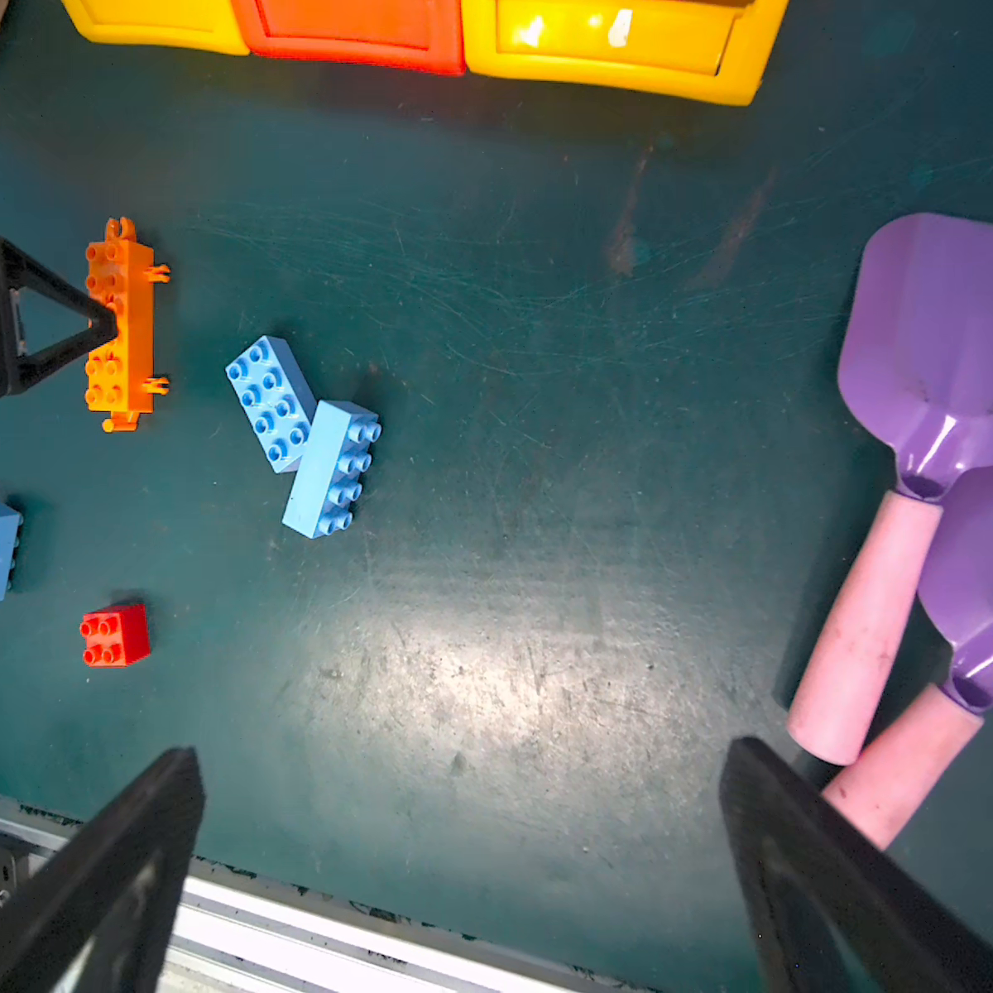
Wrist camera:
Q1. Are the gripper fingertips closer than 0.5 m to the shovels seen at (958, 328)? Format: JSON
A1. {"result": true}

